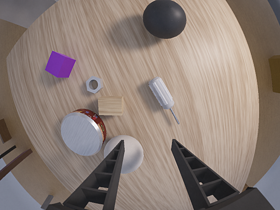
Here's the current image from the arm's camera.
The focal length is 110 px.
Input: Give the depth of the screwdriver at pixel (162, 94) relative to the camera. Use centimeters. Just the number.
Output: 16.9
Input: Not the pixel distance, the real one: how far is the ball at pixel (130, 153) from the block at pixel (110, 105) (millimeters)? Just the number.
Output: 76
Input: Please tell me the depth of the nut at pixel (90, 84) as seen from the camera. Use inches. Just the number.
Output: 7.0
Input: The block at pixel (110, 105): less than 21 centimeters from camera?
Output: Yes.
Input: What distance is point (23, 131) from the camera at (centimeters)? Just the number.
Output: 103.1
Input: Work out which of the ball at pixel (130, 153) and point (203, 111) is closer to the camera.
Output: ball at pixel (130, 153)
